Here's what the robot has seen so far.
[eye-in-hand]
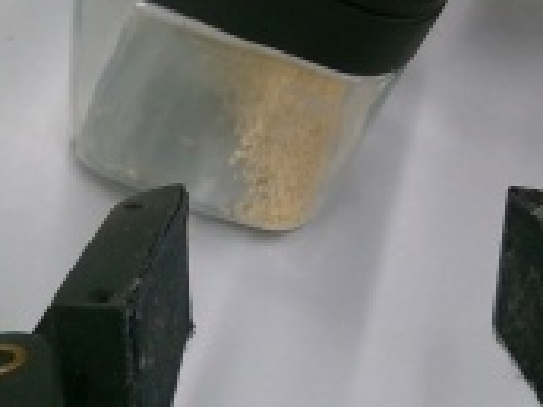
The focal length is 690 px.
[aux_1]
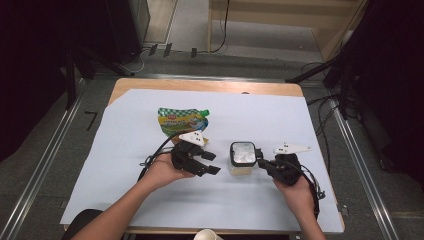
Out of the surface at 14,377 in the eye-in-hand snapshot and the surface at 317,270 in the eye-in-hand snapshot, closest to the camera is the surface at 14,377 in the eye-in-hand snapshot.
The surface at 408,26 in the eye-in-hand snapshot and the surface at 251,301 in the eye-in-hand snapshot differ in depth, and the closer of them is the surface at 408,26 in the eye-in-hand snapshot.
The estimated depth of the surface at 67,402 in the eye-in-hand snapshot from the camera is 3 inches.
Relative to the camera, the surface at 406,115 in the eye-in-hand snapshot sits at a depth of 9 inches.
